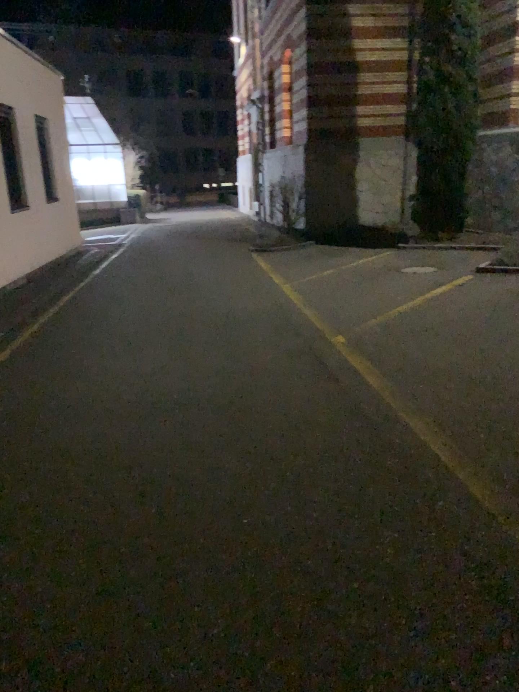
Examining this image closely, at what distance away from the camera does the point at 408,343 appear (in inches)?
193

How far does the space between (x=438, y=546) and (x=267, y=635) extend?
0.81 metres

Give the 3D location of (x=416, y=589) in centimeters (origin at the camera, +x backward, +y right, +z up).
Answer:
(-211, 58, -92)

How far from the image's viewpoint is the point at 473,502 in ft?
8.41

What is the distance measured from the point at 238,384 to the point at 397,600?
7.87 feet

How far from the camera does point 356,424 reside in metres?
3.50

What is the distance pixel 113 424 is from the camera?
373 cm

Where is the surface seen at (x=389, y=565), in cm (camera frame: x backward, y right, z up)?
(-225, 51, -89)

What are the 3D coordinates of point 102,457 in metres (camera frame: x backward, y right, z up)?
(-3.30, -0.89, -0.68)

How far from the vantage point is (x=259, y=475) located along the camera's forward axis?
299 cm

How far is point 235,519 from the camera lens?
2.63 meters

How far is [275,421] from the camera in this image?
3.62m

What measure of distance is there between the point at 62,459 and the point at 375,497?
1.77 meters

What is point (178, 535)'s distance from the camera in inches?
99.7

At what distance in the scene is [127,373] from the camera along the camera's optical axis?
184 inches

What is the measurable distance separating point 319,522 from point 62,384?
8.87 ft

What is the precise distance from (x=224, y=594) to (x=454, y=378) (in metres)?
2.55
